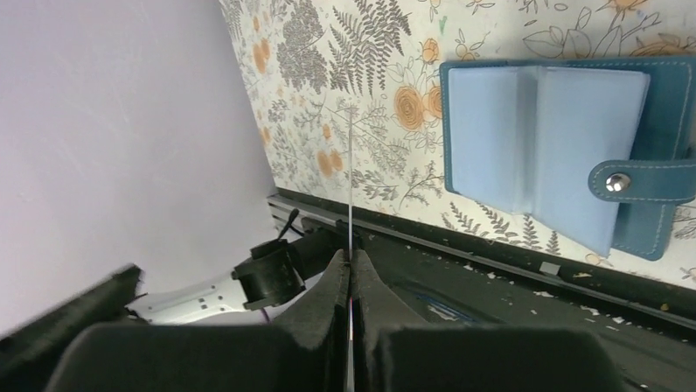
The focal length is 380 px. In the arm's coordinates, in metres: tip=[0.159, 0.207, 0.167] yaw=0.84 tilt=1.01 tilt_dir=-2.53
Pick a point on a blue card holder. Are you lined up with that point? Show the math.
Blue card holder: at (663, 165)
Where the gripper would land if lowered straight down: (570, 154)
Gap right in the picture ≈ 0.043 m
Gap up in the picture ≈ 0.018 m, ignoring height (the point only appears below the landing spot because of the viewpoint)
Picture right, in the arm's axes = (cos(yaw), sin(yaw)) = (cos(0.84), sin(0.84)) = (0.667, 0.745)
Picture up, in the arm's axes = (-sin(yaw), cos(yaw)) = (-0.745, 0.667)
Move = gap right × picture right + gap up × picture up = 0.043 × (0.667, 0.745) + 0.018 × (-0.745, 0.667) = (0.015, 0.044) m
Goal = tip + move = (0.159, 0.207) + (0.015, 0.044) = (0.174, 0.251) m
Distance to move = √(0.015² + 0.044²) = 0.046 m
Lined up (within 0.02 m)? 0.046 ≥ 0.02, so no
